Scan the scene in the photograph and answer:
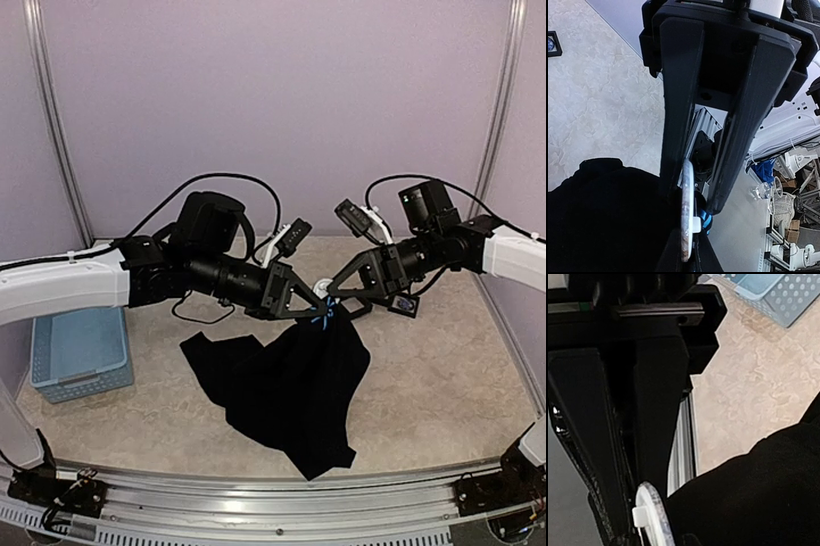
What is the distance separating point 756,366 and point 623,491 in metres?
0.42

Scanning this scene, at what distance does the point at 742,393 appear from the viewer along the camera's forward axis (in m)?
0.49

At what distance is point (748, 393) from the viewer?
48.3cm

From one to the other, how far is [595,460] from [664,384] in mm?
34

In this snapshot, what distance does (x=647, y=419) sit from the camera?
113 millimetres

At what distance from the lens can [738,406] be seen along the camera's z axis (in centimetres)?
48.5

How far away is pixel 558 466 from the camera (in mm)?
708

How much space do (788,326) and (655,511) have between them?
1.502 feet

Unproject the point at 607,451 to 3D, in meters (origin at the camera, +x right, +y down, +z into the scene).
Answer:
(-0.024, 0.013, 0.108)

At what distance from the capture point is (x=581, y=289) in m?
0.08

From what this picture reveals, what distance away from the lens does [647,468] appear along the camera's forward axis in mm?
111

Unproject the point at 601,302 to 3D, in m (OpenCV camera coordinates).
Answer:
(-0.021, -0.028, 0.084)

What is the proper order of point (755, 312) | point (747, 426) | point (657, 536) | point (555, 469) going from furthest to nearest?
point (555, 469) > point (755, 312) > point (747, 426) > point (657, 536)

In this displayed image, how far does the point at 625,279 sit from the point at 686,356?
0.05m

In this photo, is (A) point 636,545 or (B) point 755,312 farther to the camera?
(B) point 755,312

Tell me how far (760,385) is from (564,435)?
1.218 ft

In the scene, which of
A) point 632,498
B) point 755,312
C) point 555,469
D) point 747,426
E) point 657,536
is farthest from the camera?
point 555,469

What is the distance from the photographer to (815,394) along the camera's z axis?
40.9 centimetres

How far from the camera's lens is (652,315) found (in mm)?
123

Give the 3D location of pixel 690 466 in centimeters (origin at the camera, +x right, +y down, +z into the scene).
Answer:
(1.1, 8.0, 48.4)

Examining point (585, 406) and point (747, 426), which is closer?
point (585, 406)

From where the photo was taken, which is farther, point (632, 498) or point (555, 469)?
point (555, 469)
